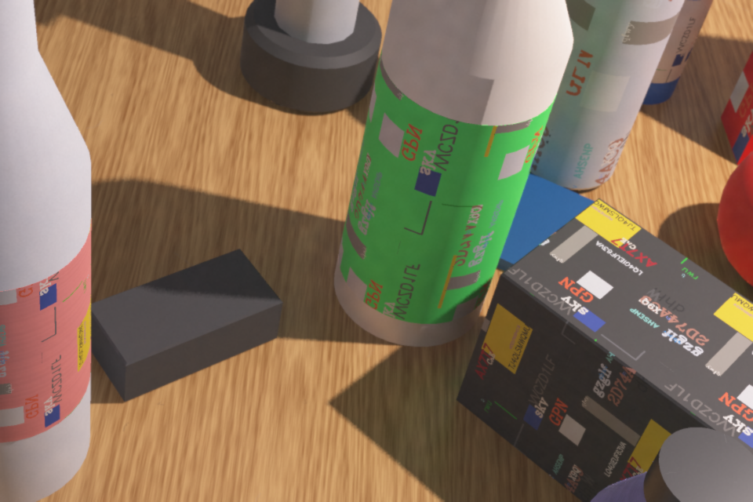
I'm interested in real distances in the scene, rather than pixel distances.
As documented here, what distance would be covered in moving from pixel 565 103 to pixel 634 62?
39mm

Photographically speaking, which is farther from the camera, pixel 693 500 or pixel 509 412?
pixel 509 412

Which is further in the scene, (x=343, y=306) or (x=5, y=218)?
(x=343, y=306)

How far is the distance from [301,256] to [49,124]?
21.8 centimetres

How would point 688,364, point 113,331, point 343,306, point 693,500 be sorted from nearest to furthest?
1. point 693,500
2. point 688,364
3. point 113,331
4. point 343,306

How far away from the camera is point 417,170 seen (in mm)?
451

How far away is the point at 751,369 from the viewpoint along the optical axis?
1.423 ft

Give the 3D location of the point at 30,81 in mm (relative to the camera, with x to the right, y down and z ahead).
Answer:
(-93, -46, 327)

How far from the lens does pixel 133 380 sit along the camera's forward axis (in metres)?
0.466

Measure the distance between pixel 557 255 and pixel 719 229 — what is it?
14.2cm

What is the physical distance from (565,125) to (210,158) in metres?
0.169

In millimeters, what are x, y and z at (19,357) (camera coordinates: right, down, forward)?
(-111, 33, 377)

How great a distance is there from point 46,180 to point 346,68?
0.905ft

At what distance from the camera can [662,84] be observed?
659mm

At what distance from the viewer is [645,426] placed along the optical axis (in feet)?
1.418

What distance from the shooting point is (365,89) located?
0.619 metres

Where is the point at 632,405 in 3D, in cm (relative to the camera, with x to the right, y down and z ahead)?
(9.1, 5.5, 43.2)

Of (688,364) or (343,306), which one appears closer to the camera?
(688,364)

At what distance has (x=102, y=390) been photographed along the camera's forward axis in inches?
18.70

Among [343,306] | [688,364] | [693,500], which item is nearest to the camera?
[693,500]

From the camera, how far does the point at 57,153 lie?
0.341 metres

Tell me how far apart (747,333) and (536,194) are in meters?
0.166

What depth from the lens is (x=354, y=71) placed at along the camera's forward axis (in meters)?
0.600
